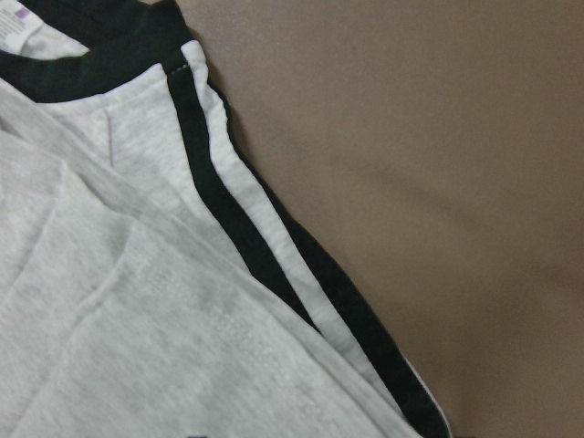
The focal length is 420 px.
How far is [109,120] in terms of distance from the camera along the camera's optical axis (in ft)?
0.59

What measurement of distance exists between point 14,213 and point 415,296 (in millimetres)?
172

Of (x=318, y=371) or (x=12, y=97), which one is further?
(x=12, y=97)

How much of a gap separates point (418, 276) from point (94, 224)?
0.431ft

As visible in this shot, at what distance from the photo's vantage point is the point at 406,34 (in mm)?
162

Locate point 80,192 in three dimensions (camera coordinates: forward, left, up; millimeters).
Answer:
(178, 89, 10)

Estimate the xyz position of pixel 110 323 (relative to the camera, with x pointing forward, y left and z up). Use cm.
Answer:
(17.1, 7.4, -4.3)

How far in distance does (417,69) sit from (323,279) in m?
0.09

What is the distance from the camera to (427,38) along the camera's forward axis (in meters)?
0.16

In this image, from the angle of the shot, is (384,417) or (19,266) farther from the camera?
(19,266)

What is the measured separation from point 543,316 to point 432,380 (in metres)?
0.04

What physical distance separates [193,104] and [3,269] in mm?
111

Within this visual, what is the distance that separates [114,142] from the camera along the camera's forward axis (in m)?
0.18

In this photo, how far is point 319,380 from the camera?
14.8cm

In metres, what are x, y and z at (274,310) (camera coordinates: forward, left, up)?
(0.153, 0.007, -0.034)

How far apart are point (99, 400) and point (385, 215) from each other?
13.6 cm

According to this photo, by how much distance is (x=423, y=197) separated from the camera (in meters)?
0.16

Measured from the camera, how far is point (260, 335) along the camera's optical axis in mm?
154

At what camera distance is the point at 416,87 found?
6.28 inches

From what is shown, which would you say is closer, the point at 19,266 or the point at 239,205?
the point at 239,205

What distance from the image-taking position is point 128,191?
0.570ft
